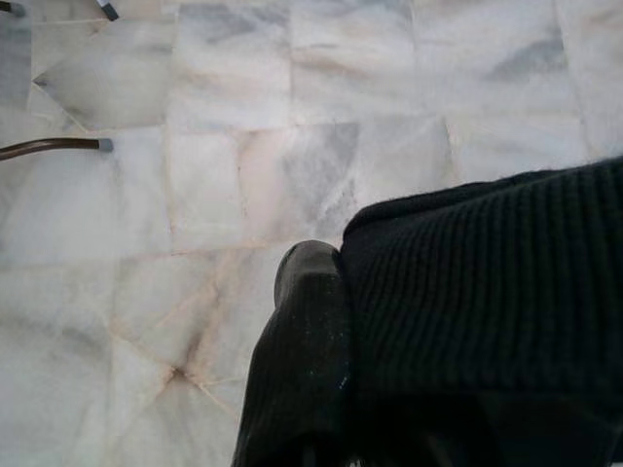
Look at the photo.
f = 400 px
Give me the depth of the surface at (x=199, y=82). A rough figure will do. -> About 850 millimeters.
Camera distance of the surface at (x=29, y=125)? A rough figure will do. -> About 831 millimeters.
What's the depth of the surface at (x=232, y=185) in this frame? A rough figure will do. -> About 777 millimeters.
Range to the surface at (x=492, y=88)? A rough figure will do. -> About 835 millimeters.
